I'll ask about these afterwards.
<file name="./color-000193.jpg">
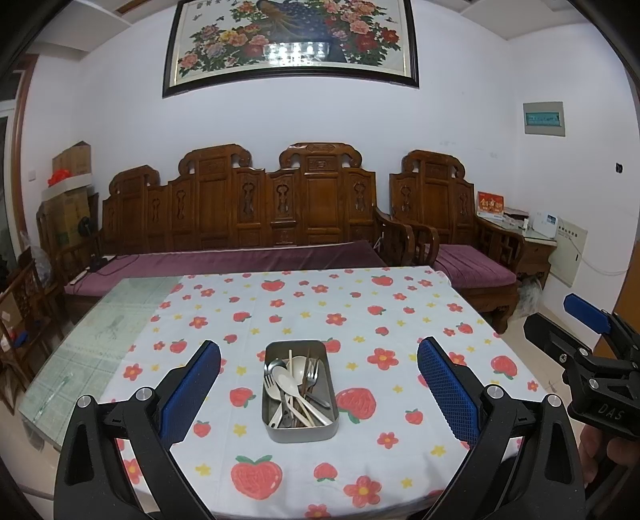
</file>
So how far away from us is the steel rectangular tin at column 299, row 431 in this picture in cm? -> 31.6 centimetres
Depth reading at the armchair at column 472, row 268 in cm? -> 114.1 centimetres
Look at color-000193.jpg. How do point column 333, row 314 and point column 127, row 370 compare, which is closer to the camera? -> point column 127, row 370
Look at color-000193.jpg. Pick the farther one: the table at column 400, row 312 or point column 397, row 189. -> point column 397, row 189
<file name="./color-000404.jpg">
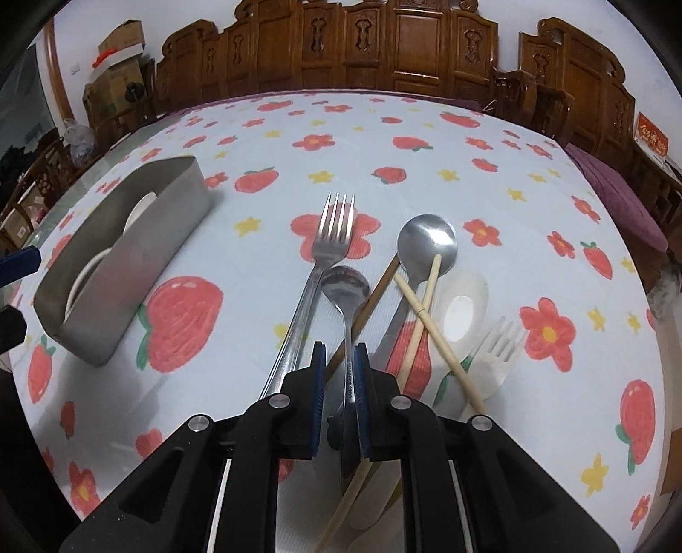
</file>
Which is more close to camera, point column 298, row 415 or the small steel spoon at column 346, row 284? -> point column 298, row 415
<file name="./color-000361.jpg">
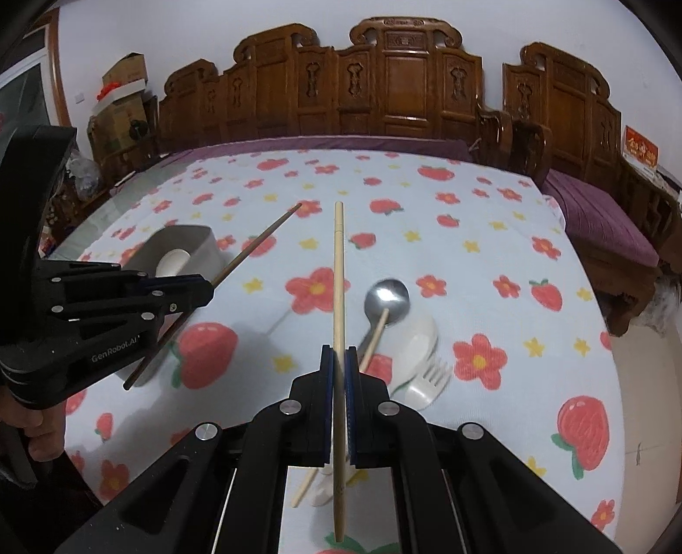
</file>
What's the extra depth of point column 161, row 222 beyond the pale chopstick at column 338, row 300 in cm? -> 31.9 centimetres
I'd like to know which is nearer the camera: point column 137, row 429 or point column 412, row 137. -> point column 137, row 429
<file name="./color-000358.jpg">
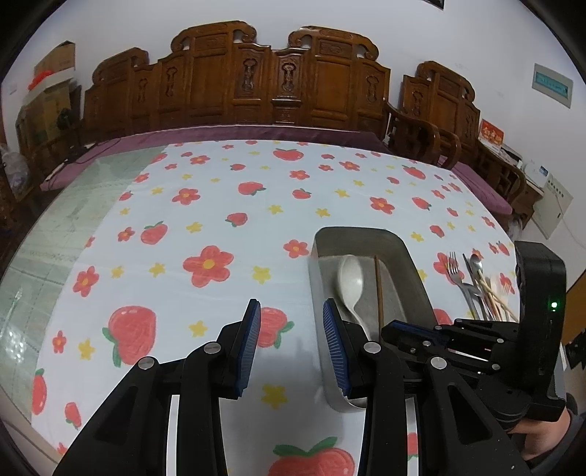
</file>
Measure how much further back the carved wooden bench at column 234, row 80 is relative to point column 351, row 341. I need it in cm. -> 88.3 centimetres
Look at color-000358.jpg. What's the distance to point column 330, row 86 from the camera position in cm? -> 101.3 centimetres
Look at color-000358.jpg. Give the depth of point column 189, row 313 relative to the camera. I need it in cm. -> 23.4 centimetres
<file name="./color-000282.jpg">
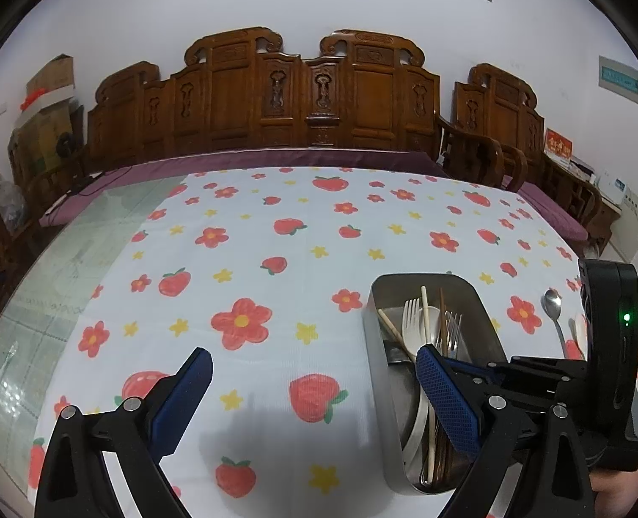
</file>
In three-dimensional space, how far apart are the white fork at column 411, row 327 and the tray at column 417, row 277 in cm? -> 5.5 centimetres
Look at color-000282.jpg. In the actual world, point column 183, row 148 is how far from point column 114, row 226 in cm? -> 93.6 centimetres
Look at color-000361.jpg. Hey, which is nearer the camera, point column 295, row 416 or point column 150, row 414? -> point column 295, row 416
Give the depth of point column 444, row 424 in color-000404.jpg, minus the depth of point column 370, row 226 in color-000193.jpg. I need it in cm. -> -146.6 centimetres
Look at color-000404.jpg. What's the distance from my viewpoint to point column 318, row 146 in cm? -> 29.9 centimetres
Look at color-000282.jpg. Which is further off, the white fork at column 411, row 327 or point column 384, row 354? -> the white fork at column 411, row 327
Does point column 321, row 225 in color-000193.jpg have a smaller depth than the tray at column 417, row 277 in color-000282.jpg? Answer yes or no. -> no
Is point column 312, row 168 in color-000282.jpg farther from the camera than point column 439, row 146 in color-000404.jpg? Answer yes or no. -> yes
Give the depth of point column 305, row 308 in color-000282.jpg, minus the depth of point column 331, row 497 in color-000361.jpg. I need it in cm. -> 15.1 centimetres
